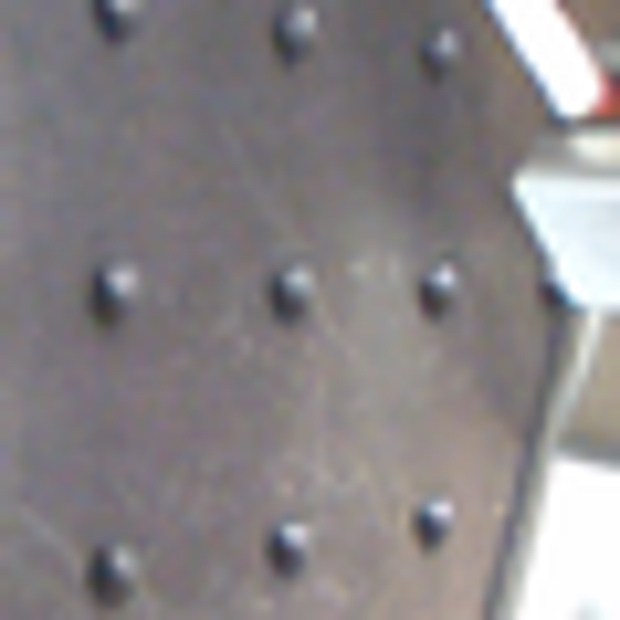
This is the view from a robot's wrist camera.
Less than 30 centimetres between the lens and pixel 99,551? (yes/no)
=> Yes.
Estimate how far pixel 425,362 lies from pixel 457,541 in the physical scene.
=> Looks like 2.1 centimetres.
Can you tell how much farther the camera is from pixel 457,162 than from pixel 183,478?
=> 2.3 centimetres more distance.
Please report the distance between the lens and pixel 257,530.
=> Pixel 257,530 sits about 13.7 centimetres away.
